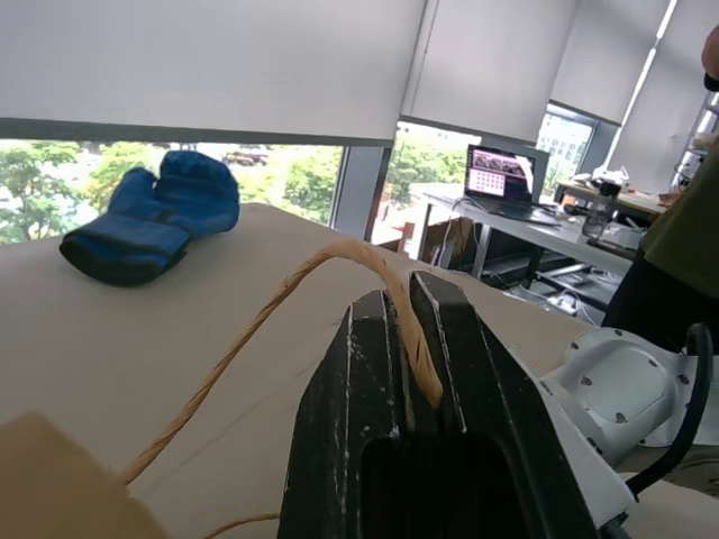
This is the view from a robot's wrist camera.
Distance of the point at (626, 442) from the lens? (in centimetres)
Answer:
~21.7 centimeters
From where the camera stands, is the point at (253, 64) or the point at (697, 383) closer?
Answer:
The point at (697, 383)
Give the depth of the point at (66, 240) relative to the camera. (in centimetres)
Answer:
~48.9 centimeters
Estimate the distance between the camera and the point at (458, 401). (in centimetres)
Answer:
~6.0 centimeters
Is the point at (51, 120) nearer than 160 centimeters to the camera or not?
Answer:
Yes
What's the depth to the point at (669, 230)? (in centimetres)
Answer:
~90.1 centimeters
